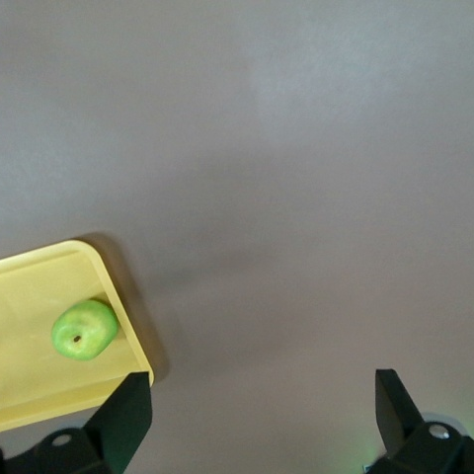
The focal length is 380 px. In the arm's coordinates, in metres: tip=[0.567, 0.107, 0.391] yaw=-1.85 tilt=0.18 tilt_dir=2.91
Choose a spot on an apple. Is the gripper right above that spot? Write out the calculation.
Apple: at (84, 329)
Going straight down, the gripper lands at: (275, 199)
Error right in the picture ≈ -0.261 m
Error up in the picture ≈ -0.159 m
Picture right, in the arm's axes = (cos(yaw), sin(yaw)) = (cos(-1.85), sin(-1.85)) = (-0.276, -0.961)
Picture up, in the arm's axes = (-sin(yaw), cos(yaw)) = (0.961, -0.276)
Move = error right × picture right + error up × picture up = -0.261 × (-0.276, -0.961) + (-0.159) × (0.961, -0.276) = (-0.081, 0.295) m
Goal = tip + move = (0.567, 0.107) + (-0.081, 0.295) = (0.486, 0.402) m
Length of the move = √((-0.081)² + 0.295²) = 0.306 m
Lined up (within 0.02 m)? 0.306 ≥ 0.02, so no
